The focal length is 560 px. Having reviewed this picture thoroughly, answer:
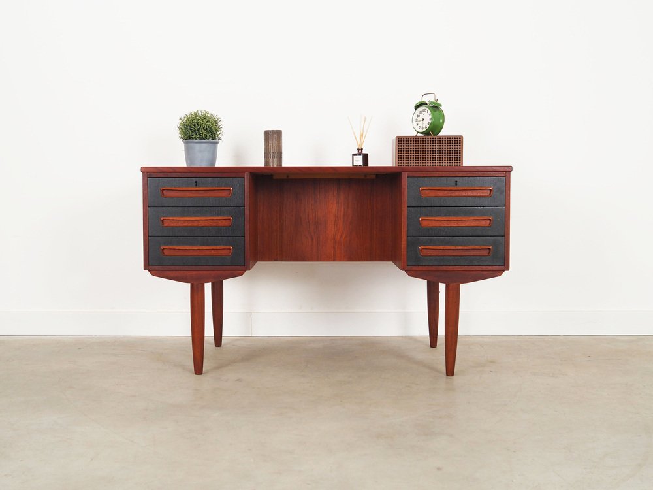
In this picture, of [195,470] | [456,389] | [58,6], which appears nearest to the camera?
[195,470]

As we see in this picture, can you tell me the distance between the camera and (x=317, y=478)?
1350 mm

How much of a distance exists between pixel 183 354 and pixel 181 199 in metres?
0.76

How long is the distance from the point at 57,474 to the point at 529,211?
2288mm

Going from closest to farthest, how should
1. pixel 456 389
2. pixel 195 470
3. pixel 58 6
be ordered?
pixel 195 470 → pixel 456 389 → pixel 58 6

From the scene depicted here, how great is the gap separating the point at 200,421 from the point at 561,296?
1.91 metres

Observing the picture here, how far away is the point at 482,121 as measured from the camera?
8.93 feet

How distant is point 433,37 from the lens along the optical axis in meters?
2.71

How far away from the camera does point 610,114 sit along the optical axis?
274 centimetres

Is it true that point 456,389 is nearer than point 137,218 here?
Yes

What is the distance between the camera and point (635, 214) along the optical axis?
2783mm

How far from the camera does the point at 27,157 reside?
2742mm

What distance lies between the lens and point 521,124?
2.73 meters

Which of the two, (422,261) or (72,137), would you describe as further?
(72,137)

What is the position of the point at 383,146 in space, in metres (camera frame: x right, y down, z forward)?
(0.28, -0.48, 2.72)

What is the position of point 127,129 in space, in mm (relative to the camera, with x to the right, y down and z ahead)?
(-975, -563, 2727)

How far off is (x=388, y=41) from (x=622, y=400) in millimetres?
1858

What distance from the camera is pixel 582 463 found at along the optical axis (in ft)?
4.68

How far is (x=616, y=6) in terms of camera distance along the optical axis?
271 centimetres

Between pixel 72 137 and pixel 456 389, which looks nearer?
pixel 456 389

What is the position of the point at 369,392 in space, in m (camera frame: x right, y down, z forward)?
(0.15, 0.52, 1.96)

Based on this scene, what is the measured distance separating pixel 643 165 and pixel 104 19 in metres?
2.73

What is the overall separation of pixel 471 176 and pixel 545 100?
97 centimetres
